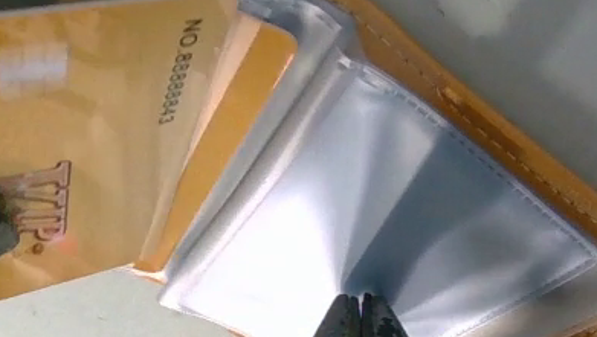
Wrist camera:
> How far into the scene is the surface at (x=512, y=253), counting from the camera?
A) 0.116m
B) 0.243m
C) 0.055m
A)
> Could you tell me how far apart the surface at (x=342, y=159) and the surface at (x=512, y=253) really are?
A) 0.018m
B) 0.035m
B)
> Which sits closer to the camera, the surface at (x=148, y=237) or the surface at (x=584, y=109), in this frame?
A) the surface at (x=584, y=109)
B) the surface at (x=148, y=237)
A)
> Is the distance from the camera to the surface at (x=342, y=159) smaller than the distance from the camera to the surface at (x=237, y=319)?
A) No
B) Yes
B)
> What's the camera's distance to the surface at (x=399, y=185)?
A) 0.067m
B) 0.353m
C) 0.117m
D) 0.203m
C)
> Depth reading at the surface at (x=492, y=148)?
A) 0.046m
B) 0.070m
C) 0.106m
C)
